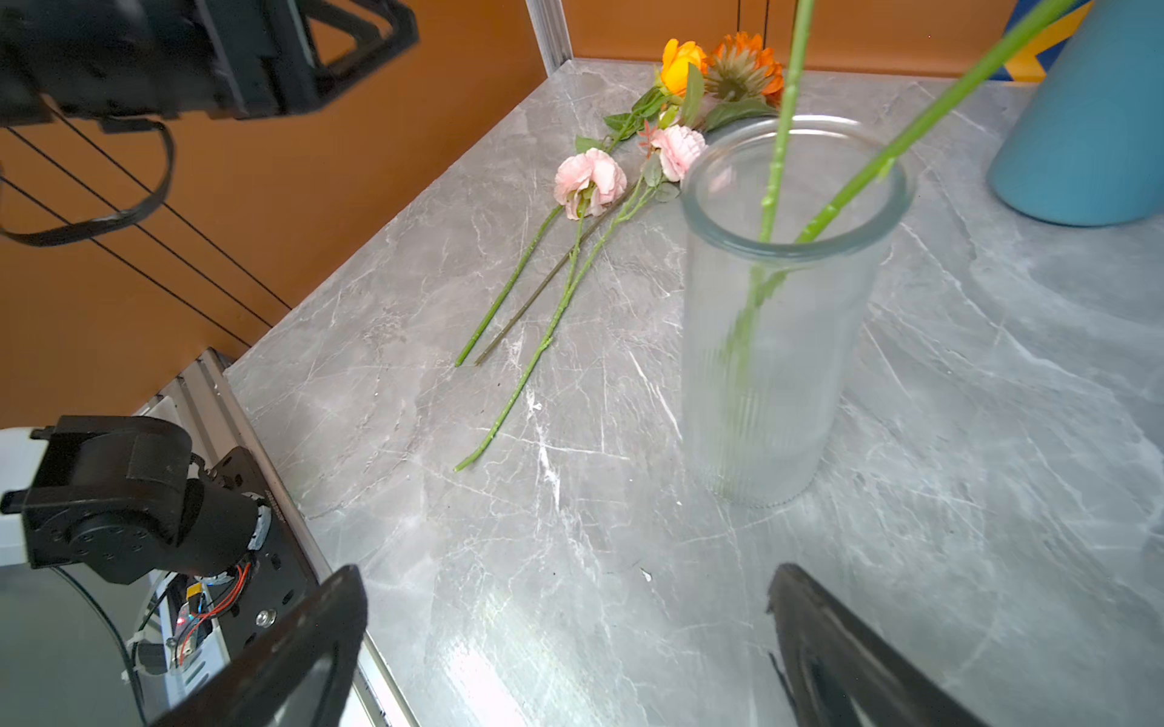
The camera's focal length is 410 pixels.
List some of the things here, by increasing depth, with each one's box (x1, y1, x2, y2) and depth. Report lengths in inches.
- pink flower: [651, 125, 706, 182], 15.8 in
- orange flower: [706, 32, 784, 105], 17.3 in
- pink flower: [554, 148, 627, 220], 17.4 in
- yellow flower: [660, 39, 707, 96], 20.4 in

